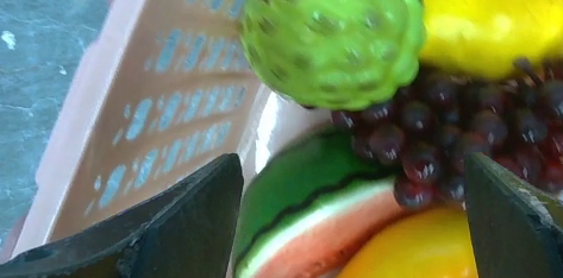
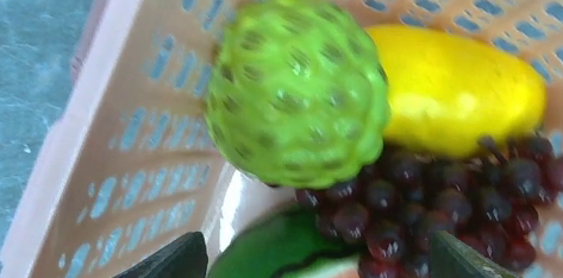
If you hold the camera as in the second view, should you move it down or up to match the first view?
down
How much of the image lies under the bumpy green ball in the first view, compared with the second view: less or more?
more
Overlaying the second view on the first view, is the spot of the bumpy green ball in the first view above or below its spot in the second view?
above
